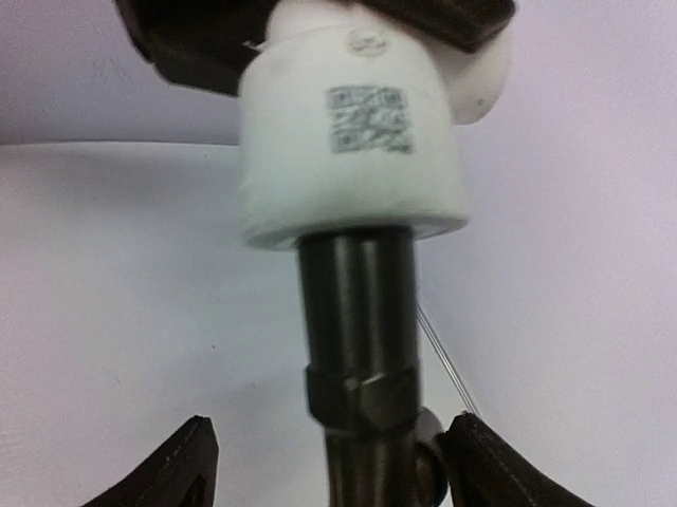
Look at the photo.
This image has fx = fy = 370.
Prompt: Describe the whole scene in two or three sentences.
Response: A white cylindrical part with a square black-and-white code on it sits above a dark, shiny vertical rod. Black gripper fingers show at the bottom edge, and more black parts are at the top. The background is plain, pale and slightly purple, with a thin line running diagonally behind the rod.

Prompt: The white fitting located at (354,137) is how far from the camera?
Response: approximately 4.3 cm

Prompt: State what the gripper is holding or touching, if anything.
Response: Possibly the dark vertical rod; contact is unclear.

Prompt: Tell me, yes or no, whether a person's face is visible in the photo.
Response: No, there is no person's face in view.

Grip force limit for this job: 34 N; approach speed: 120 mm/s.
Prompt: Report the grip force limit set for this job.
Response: The grip force limit is 34 N.

